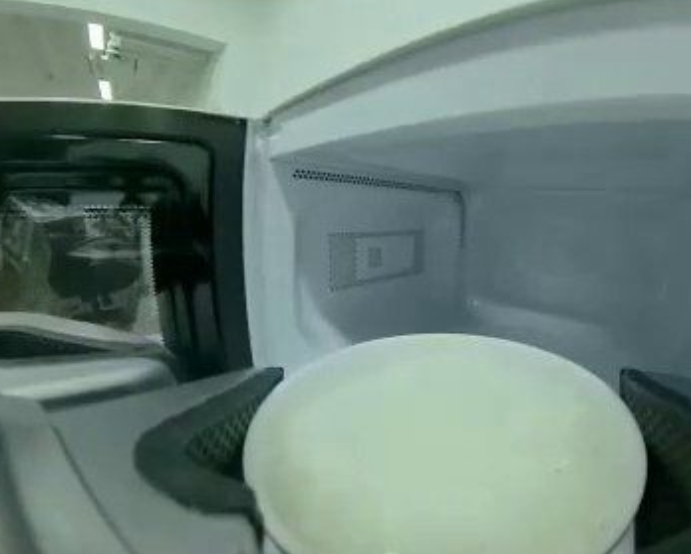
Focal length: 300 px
(1) Is the separation between the spot at pixel column 384, row 247 and the camera under 15 cm? Return a boolean.
Solution: false
(2) Is the separation between the spot at pixel column 560, row 342 and the camera under 50 cm? Return a boolean.
Solution: true
(3) Is the separation between the spot at pixel column 545, row 60 and the camera under 3 cm? Return a boolean.
Solution: false
(4) Is the separation between the spot at pixel column 380, row 330 and the camera under 10 cm? Return a boolean.
Solution: false
(5) Is the separation between the spot at pixel column 312, row 175 and the camera under 13 cm? Return a boolean.
Solution: false
